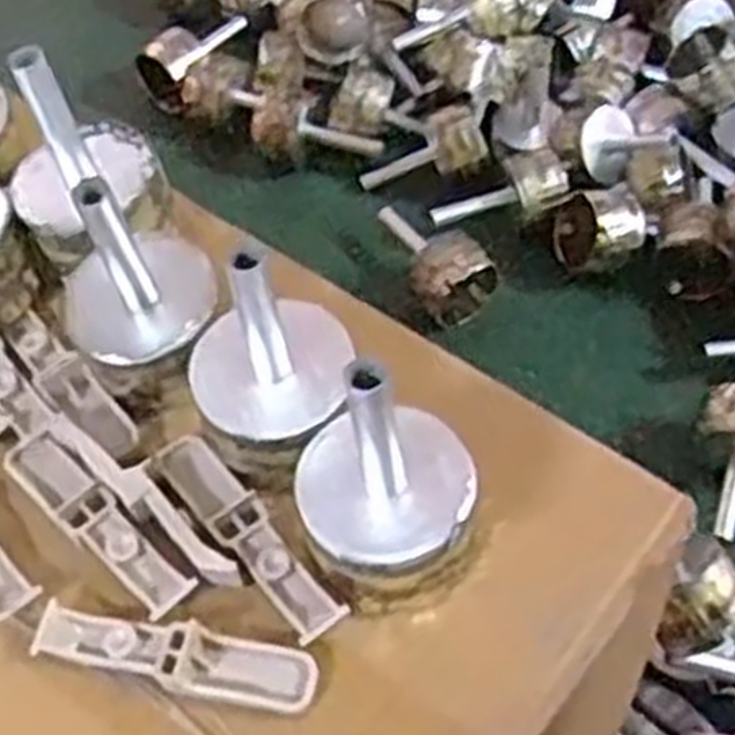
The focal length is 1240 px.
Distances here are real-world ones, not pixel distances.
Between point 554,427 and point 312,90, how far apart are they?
626 mm

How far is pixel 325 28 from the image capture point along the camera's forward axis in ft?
3.52

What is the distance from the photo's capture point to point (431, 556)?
42.0 cm

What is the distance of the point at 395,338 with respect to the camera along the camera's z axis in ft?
1.68

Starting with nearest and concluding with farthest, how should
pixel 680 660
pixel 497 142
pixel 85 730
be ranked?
pixel 85 730
pixel 680 660
pixel 497 142

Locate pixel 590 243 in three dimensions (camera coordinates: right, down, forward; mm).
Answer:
(173, -96, 966)

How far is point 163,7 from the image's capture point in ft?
3.88

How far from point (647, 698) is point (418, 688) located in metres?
0.38

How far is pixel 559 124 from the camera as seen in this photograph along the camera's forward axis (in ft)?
3.43

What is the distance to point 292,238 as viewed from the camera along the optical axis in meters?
1.04

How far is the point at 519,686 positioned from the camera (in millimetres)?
431

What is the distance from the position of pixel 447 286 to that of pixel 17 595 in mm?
527

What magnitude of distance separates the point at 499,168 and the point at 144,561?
616 millimetres

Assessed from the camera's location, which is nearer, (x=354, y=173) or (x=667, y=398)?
(x=667, y=398)

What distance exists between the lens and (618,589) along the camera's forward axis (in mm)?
444

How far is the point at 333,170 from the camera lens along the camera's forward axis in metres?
1.05

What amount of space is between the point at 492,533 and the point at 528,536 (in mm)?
13

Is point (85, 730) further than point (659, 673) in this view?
No

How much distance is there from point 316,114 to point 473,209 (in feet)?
0.53

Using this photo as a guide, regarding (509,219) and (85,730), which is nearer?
(85,730)

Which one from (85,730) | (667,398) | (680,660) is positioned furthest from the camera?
(667,398)

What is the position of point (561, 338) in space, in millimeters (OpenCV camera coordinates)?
(149, -23, 958)

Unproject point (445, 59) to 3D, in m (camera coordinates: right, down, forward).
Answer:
(0.068, -0.267, 1.070)
